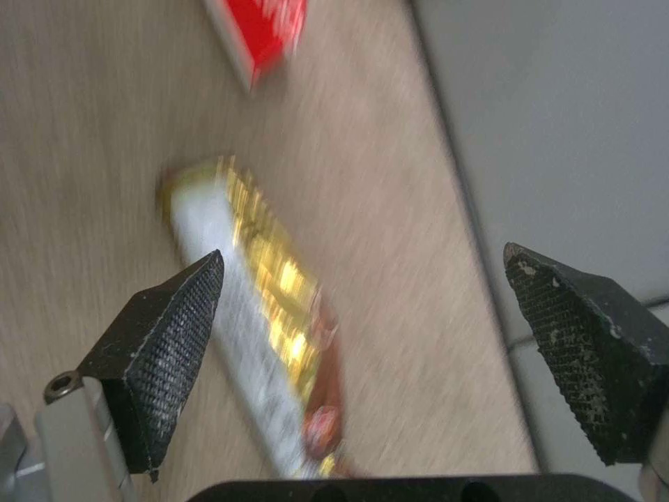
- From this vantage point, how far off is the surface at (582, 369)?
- 89 mm
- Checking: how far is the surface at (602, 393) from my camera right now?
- 84 mm
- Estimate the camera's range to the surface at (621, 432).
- 80 mm
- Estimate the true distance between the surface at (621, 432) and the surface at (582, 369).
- 13 mm
